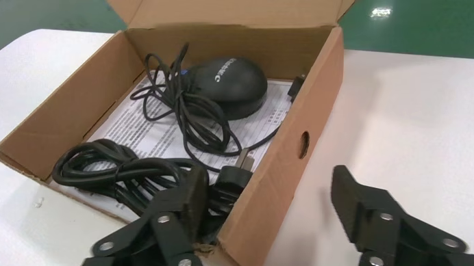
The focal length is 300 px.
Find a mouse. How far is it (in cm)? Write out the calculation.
Pixel: (229, 78)
Edge pixels: (218, 58), (244, 117)
Apparent size = √((244 - 218)² + (117 - 58)²) = 64 px
Real size ≈ 5.4 cm
Distance from the camera = focal length × real size / apparent size = 300 × 5.4 / 64 = 25.3 cm
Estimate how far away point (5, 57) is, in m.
0.514
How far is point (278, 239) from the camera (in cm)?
18.5
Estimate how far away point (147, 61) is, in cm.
33.3
